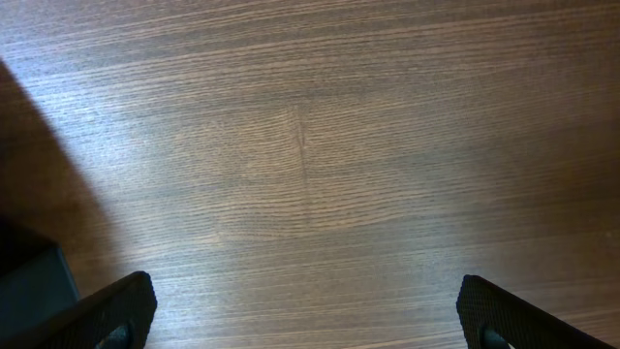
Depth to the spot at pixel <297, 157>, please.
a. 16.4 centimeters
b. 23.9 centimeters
b
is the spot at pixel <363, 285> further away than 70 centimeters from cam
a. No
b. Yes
a
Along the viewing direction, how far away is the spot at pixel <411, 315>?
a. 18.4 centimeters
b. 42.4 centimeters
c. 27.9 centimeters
c
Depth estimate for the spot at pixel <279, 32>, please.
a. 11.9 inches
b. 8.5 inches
b
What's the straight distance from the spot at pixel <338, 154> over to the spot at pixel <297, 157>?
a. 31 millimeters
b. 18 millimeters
a
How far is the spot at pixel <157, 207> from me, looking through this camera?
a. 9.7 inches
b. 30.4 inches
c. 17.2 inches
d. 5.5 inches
a
